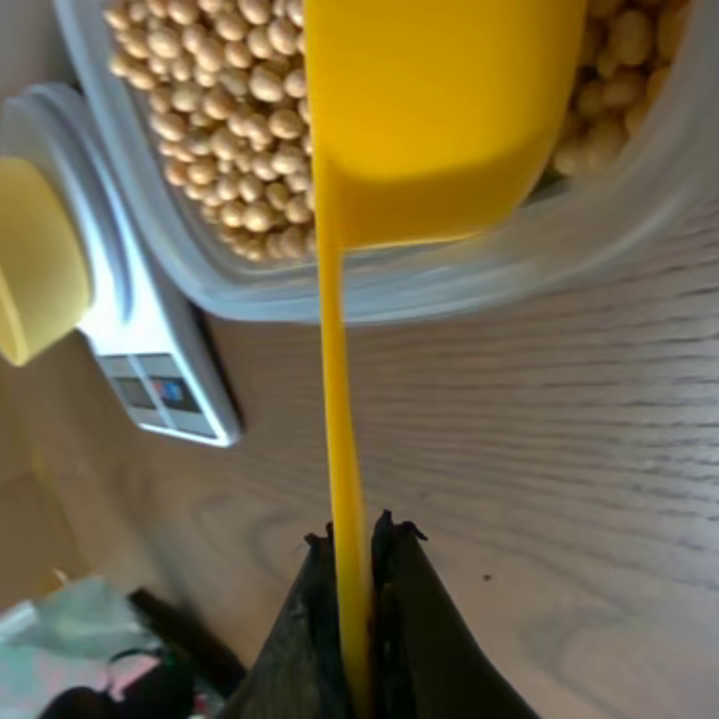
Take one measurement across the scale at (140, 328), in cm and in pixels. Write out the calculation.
Real size ≈ 21.1 cm
Edge pixels: (18, 96), (201, 442)
Apparent size = √((201 - 18)² + (442 - 96)²) = 391 px
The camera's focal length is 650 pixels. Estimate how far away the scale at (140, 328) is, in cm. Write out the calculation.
Distance from the camera = focal length × real size / apparent size = 650 × 21.1 / 391 = 35.1 cm
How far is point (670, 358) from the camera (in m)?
0.155
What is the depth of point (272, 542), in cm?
40.3
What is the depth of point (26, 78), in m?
0.423
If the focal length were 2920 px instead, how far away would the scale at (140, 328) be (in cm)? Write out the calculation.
Distance from the camera = focal length × real size / apparent size = 2920 × 21.1 / 391 = 157.6 cm
